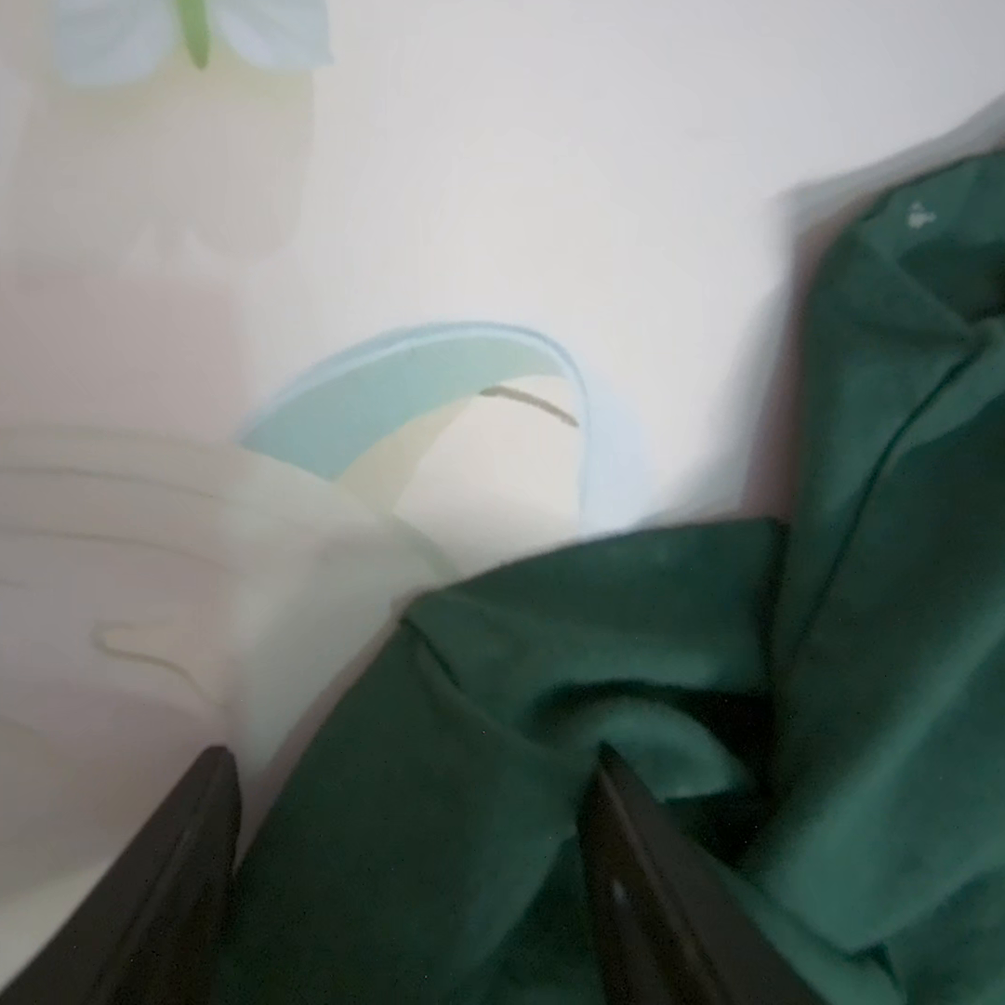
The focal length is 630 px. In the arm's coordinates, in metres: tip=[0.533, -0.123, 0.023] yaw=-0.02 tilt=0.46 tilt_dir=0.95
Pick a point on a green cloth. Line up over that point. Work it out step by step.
Green cloth: pixel (991, 565)
Going straight down, the gripper lands at: (398, 741)
Offset right in the picture ≈ 0.090 m
Offset up in the picture ≈ 0.030 m
Picture right, in the arm's axes = (cos(yaw), sin(yaw)) = (cos(-0.02), sin(-0.02)) = (1.000, -0.020)
Picture up, in the arm's axes = (-sin(yaw), cos(yaw)) = (0.020, 1.000)
Move = offset right * picture right + offset up * picture up = 0.090 * (1.000, -0.020) + 0.030 * (0.020, 1.000) = (0.091, 0.028) m
Target = tip + move = (0.533, -0.123) + (0.091, 0.028) = (0.624, -0.095) m
Length of the move = sqrt(0.091^2 + 0.028^2) = 0.095 m
Lined up to begin with (within 0.02 m)? 0.095 >= 0.02, so no
